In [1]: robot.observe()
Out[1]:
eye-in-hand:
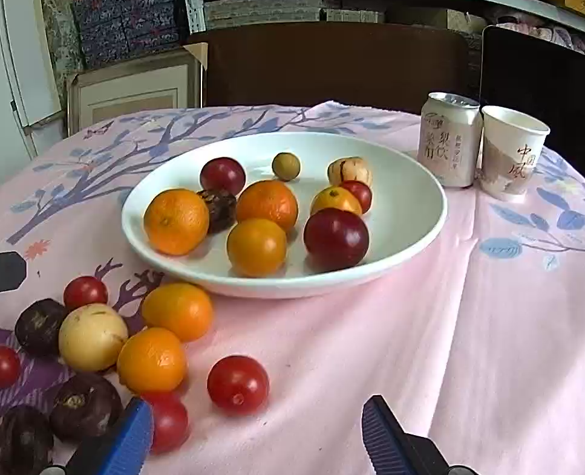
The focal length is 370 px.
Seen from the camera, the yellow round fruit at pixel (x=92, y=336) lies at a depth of 18 cm.
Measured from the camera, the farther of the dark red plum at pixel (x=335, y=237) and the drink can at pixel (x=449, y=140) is the drink can.
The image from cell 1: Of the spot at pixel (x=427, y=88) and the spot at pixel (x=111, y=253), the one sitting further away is the spot at pixel (x=427, y=88).
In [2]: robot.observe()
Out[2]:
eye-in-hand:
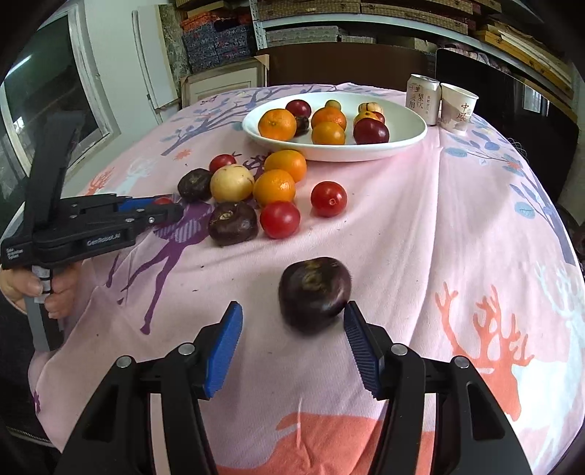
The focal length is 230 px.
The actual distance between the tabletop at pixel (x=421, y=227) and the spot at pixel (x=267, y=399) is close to 17 cm.
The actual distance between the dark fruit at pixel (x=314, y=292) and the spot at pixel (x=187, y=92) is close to 161 cm.
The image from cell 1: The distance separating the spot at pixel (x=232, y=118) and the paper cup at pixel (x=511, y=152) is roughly 40 cm.
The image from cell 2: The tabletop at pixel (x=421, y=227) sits 16 cm from the camera.
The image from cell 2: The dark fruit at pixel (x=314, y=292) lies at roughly 12 cm from the camera.
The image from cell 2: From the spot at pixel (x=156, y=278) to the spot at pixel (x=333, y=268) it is 15 cm.
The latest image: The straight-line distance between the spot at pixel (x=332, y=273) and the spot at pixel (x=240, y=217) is 9 cm.
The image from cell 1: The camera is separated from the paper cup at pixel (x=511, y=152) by 30 cm.
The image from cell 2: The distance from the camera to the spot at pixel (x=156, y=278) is 16 cm.
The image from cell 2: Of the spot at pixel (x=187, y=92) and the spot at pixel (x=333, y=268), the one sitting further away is the spot at pixel (x=187, y=92).
